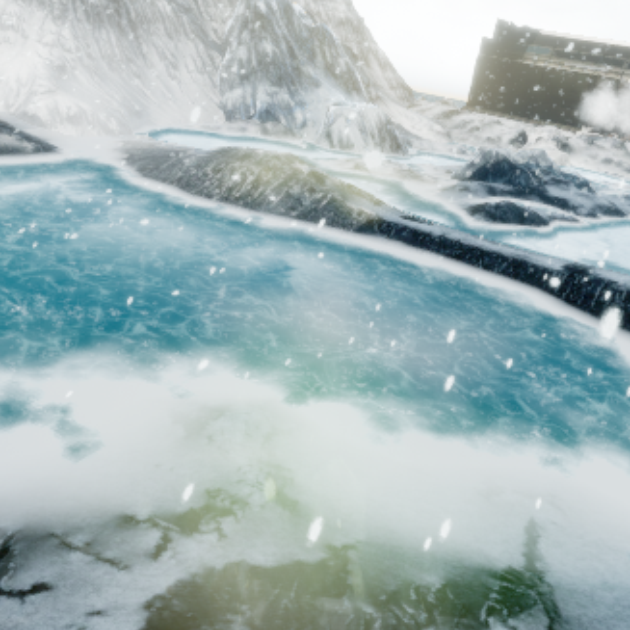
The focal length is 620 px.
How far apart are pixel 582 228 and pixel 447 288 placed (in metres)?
6.78

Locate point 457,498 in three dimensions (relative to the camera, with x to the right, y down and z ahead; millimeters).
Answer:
(1177, 1459, 5173)

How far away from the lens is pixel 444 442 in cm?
600

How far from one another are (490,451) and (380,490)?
1.39 meters

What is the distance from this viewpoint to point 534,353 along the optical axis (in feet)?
27.1

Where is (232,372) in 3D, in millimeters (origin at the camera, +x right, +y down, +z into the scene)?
(-838, 561, 6569)

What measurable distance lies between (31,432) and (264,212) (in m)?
6.87

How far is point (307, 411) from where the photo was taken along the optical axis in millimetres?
6068

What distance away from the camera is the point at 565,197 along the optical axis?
1625cm

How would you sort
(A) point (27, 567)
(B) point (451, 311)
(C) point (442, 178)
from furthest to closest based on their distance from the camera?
(C) point (442, 178)
(B) point (451, 311)
(A) point (27, 567)

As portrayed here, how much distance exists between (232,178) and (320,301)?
14.3 ft

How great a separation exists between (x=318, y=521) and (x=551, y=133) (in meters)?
25.6

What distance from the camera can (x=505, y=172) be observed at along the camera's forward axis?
16.9m

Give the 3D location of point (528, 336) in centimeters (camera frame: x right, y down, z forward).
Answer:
(307, 27, 871)

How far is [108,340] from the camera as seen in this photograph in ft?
23.2

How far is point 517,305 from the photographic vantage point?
9491mm

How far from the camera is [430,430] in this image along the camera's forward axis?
620cm

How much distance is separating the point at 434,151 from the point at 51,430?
19124 mm

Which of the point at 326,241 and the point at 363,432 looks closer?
the point at 363,432

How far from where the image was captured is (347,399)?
21.5 ft

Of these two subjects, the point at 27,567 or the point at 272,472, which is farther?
the point at 272,472

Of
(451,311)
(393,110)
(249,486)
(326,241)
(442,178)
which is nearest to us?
(249,486)
